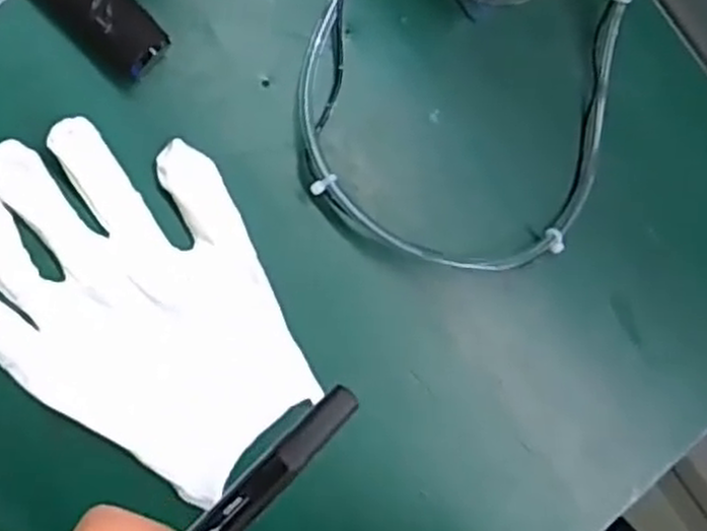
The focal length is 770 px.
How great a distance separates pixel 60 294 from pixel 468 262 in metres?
0.195

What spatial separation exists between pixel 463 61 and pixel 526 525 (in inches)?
9.15

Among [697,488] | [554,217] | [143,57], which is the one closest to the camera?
[143,57]

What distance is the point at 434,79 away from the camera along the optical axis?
1.290 ft

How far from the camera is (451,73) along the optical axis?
395 mm

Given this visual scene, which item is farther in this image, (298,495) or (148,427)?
(298,495)

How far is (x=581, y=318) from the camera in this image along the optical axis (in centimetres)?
41.3

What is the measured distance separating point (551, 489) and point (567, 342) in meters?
0.073

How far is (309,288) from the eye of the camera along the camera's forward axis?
1.259 feet

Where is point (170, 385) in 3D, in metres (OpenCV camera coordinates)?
(-0.083, 0.053, 0.347)

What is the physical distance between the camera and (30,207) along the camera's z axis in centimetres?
32.2

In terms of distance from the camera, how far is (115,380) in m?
0.341

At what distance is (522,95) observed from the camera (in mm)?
409

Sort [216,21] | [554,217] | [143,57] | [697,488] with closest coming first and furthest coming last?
[143,57]
[216,21]
[554,217]
[697,488]

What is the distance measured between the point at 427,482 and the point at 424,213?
5.23 inches

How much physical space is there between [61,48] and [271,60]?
3.96 inches

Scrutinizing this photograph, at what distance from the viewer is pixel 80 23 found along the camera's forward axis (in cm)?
31.9

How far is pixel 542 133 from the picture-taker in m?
0.411

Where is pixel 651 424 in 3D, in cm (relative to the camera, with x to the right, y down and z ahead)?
(15.1, 7.9, 43.4)

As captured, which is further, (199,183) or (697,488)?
(697,488)

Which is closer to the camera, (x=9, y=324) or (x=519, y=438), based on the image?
(x=9, y=324)

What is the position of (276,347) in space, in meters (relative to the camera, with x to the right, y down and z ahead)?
(-0.037, 0.037, 0.362)

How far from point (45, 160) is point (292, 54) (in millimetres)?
130
